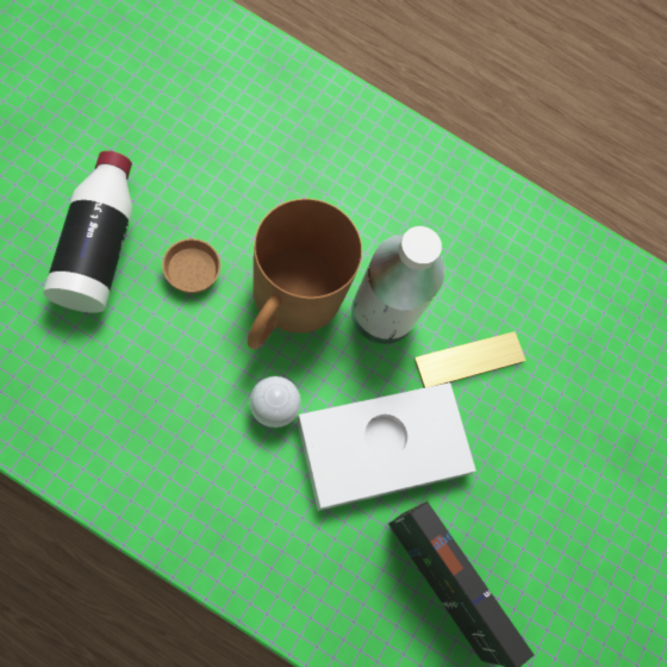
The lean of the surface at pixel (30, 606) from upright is 90°.
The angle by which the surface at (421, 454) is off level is 0°.
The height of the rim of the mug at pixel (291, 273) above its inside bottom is 9.3 cm.
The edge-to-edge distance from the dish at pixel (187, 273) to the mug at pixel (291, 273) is 3.0 cm.
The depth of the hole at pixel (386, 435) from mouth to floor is 1.2 cm.
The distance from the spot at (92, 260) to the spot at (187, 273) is 8.9 cm.
